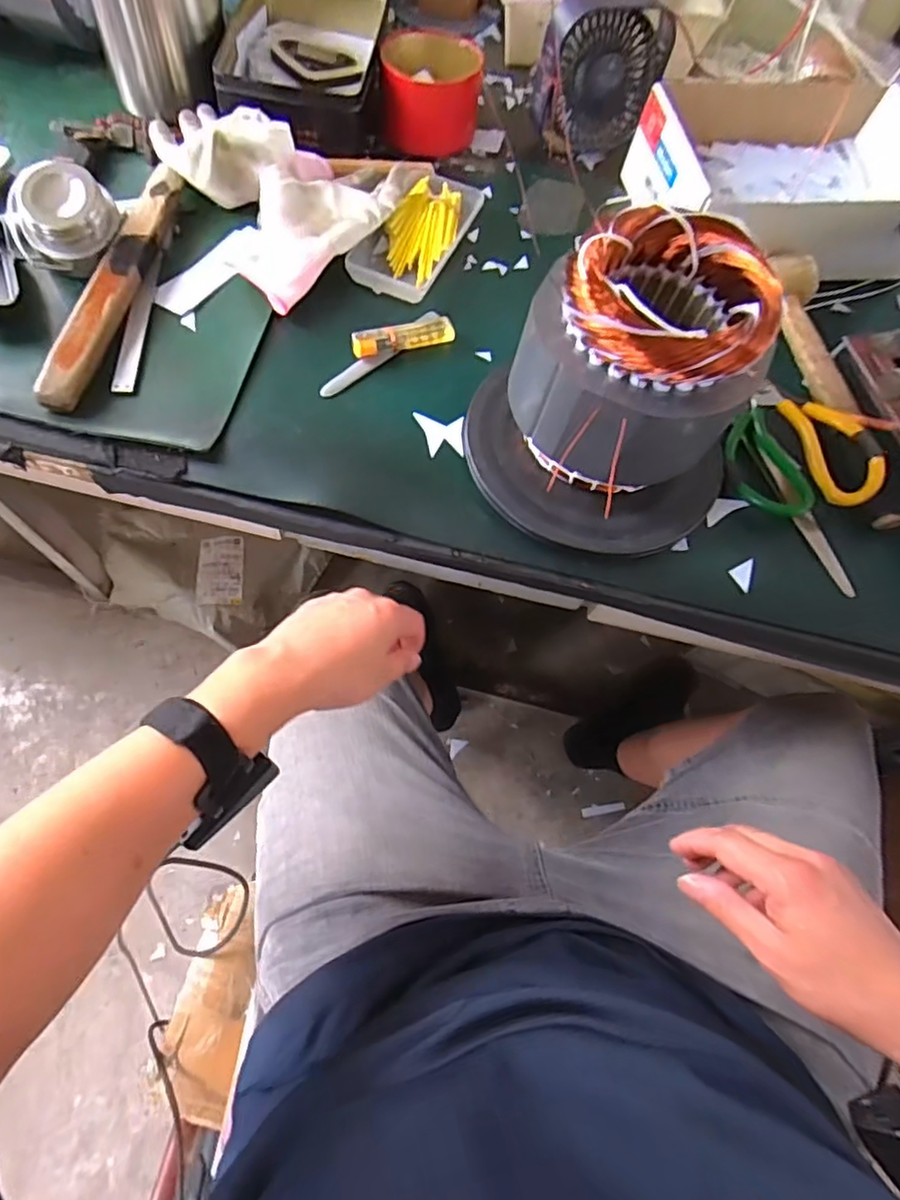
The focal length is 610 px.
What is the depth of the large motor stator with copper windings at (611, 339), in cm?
41.5
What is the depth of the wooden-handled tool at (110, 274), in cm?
50.9
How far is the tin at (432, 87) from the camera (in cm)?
62.5
